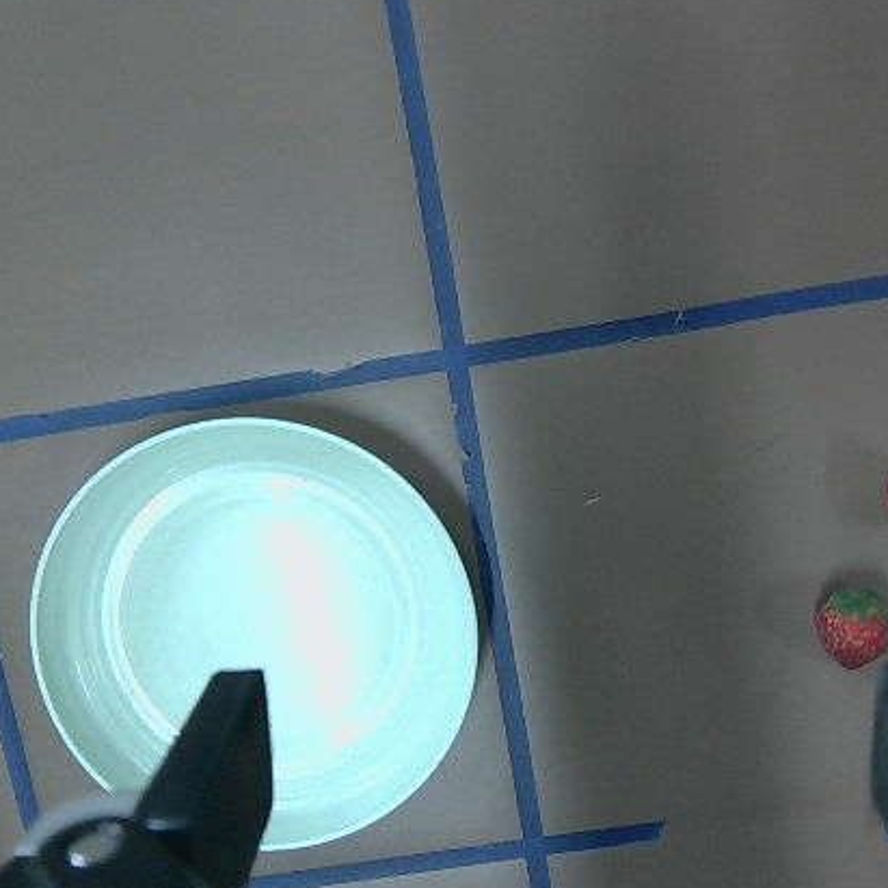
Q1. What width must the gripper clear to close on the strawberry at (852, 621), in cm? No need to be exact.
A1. I'd estimate 3 centimetres.

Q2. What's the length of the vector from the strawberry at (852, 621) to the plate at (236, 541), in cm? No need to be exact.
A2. About 27 centimetres, straight-line.

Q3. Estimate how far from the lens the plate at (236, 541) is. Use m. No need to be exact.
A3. 0.46 metres or so.

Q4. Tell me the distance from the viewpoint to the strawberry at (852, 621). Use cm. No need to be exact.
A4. I'd say 44 centimetres.

